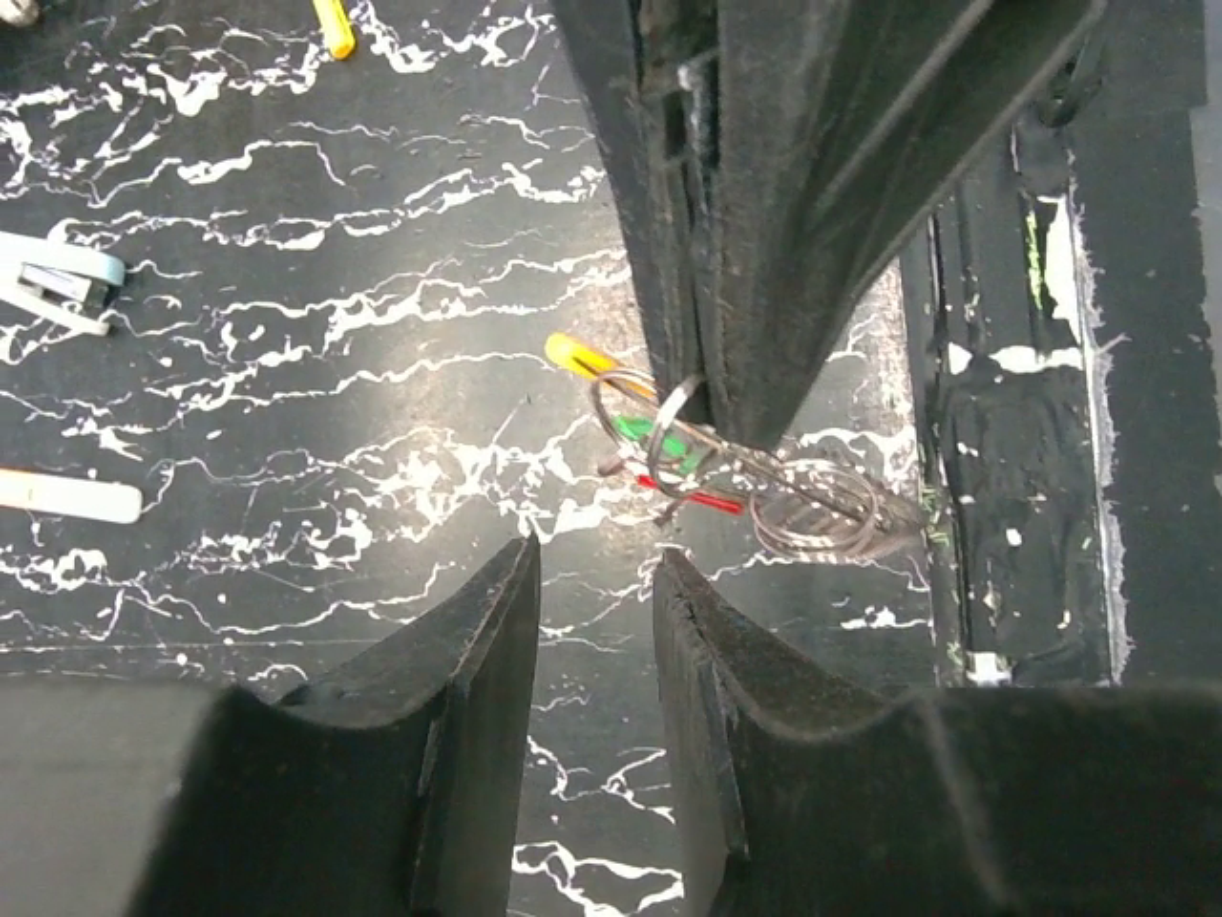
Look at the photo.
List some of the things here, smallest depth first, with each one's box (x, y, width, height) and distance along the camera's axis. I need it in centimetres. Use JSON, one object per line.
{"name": "light blue stapler", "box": [0, 231, 126, 105], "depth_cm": 46.5}
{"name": "white marker", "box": [0, 468, 143, 55], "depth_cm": 47.4}

